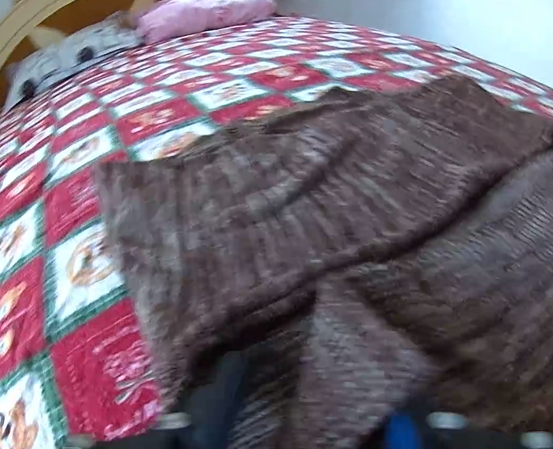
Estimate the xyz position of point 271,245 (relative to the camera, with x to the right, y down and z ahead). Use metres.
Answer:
(-0.003, 0.010, 0.165)

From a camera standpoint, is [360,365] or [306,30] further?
[306,30]

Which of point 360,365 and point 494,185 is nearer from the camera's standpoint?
point 360,365

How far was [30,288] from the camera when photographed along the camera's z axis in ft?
0.588

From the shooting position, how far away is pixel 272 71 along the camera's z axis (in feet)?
1.486

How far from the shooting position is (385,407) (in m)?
0.083

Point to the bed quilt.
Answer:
(26, 287)

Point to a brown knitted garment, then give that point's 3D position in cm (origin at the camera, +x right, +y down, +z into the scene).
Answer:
(423, 213), at (8.3, -0.8, 17.2)

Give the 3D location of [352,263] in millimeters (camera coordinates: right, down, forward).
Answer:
(37, 18, 152)

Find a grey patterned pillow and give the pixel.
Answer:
(68, 54)

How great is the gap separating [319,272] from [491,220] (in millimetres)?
121

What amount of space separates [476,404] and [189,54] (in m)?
0.837

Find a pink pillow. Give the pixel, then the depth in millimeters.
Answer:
(211,12), 1107 millimeters

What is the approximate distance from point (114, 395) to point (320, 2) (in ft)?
7.491

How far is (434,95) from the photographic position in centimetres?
30.0

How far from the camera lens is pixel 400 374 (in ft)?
0.299

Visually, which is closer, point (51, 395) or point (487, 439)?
point (487, 439)

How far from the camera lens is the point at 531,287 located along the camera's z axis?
13.2cm

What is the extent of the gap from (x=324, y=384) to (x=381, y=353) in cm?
2.3

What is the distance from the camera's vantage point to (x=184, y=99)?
391 millimetres

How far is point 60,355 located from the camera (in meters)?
0.138
